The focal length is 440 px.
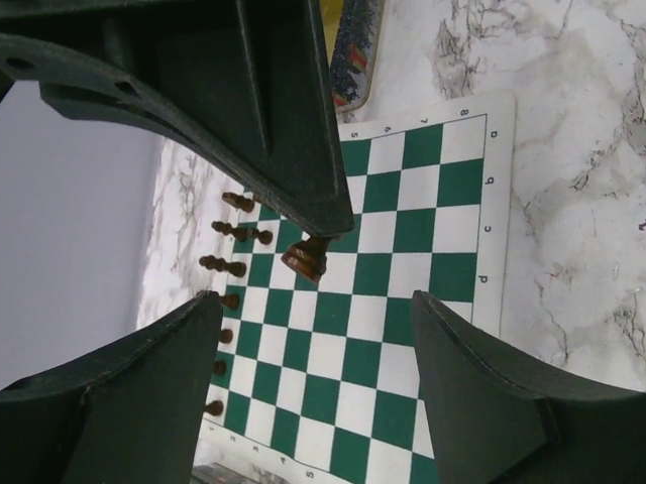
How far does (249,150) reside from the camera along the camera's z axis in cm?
14.4

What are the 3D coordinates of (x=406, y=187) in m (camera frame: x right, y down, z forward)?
(0.072, -0.047, 0.374)

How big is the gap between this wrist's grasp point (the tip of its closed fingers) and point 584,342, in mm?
200

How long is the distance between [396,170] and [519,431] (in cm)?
33.6

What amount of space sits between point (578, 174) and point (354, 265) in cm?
18.9

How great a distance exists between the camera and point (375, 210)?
389mm

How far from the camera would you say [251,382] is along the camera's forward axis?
1.452 feet

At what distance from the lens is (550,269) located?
28.2 centimetres

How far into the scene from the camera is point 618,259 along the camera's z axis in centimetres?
25.7

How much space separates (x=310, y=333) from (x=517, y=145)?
0.236 metres

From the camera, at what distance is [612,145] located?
275mm

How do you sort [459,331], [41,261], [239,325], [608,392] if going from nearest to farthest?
[608,392] < [459,331] < [239,325] < [41,261]

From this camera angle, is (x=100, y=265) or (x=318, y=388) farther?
(x=100, y=265)

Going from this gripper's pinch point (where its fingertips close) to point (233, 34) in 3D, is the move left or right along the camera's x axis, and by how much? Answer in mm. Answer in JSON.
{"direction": "left", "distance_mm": 27}

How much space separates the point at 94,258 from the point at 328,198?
584 mm

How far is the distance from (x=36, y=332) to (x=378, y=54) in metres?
0.527

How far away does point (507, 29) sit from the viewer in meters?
0.346

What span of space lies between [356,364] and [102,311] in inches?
16.72

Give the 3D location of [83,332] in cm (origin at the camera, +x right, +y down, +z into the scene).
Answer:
(-32.3, 12.2, 59.5)

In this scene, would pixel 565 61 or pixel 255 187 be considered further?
pixel 565 61

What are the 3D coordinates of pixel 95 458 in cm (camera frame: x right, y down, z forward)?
(-3.7, 3.5, 7.0)

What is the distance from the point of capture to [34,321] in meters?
0.557

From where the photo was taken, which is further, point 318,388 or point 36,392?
point 318,388

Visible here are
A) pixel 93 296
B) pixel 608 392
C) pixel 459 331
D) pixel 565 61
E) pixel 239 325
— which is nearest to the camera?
pixel 608 392

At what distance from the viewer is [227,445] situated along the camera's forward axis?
443 millimetres

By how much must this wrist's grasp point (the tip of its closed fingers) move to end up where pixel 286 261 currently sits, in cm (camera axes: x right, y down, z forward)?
(-1.0, -1.4, 0.4)

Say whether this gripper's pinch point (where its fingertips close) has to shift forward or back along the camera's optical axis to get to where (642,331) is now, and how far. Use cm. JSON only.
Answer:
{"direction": "forward", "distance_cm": 9.2}
